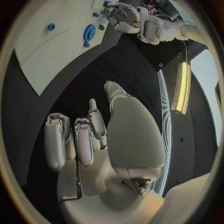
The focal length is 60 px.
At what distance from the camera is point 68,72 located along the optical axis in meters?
0.225

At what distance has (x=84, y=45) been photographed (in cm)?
19.3

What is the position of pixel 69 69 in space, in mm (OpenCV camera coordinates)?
(-183, -152, 222)

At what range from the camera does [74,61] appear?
22.2 cm

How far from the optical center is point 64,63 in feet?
0.540

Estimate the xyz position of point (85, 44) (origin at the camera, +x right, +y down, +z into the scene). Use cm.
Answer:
(-10.0, -22.5, 19.1)

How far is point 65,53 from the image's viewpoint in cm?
14.1

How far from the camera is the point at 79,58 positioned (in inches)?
9.32

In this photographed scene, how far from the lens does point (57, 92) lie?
21.4cm

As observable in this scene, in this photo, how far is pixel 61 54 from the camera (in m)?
0.131

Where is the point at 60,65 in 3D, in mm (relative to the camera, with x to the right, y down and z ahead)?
(-171, -129, 155)

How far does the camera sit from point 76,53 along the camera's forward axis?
0.637ft
